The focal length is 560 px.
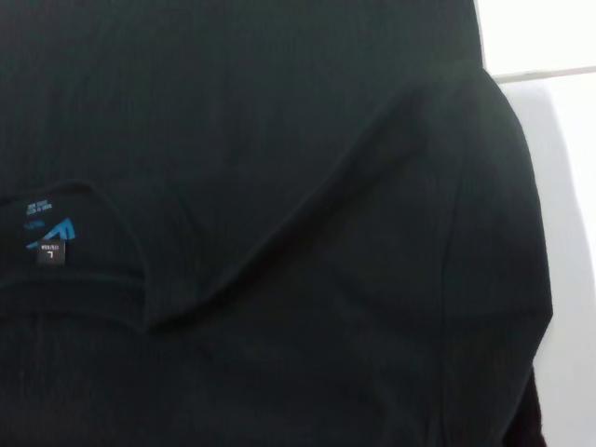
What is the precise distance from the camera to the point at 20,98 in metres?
0.42

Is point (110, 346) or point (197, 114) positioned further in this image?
point (197, 114)

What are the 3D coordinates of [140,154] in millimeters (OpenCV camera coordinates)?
(-101, -44, 351)

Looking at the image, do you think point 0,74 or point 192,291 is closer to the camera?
point 192,291

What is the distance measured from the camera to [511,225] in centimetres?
25.4

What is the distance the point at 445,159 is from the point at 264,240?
3.91 inches

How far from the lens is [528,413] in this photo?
21.7 centimetres

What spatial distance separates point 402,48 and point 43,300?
248mm

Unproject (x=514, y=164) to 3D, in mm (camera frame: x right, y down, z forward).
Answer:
(99, -29, 268)

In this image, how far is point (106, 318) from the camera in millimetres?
296

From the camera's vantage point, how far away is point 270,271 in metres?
0.28

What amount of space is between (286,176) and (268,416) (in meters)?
0.13

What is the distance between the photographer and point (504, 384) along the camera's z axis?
223mm

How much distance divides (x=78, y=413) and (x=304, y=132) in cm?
18.6

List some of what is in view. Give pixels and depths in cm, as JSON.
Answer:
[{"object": "label", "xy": [49, 234], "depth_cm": 33.9}]

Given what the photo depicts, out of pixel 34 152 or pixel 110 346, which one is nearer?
pixel 110 346

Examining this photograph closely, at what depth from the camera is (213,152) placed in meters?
0.33

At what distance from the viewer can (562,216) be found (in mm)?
251
